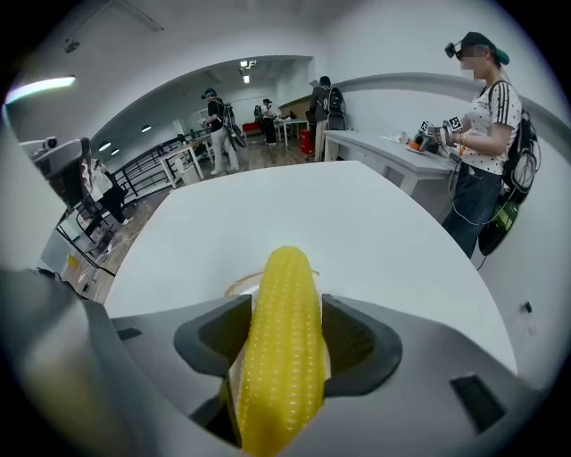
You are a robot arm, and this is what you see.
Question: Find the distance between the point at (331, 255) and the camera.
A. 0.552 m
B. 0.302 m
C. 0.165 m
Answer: C. 0.165 m

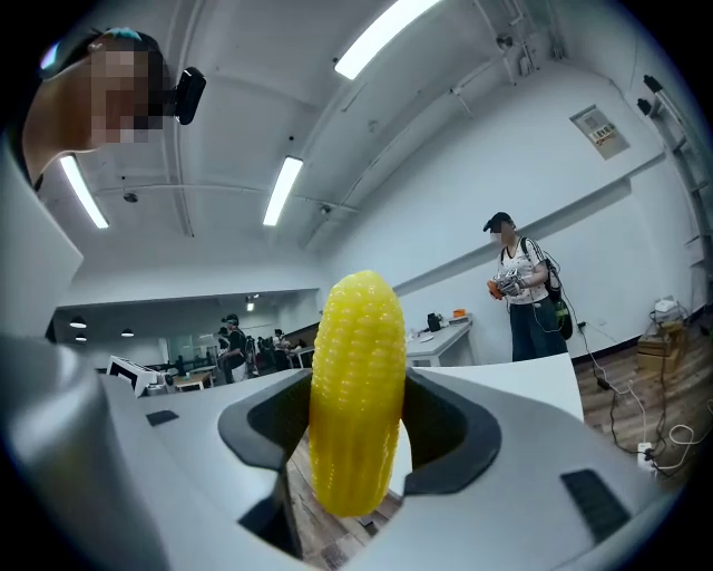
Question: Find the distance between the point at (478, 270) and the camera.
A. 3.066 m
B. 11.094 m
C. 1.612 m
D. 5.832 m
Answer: C. 1.612 m

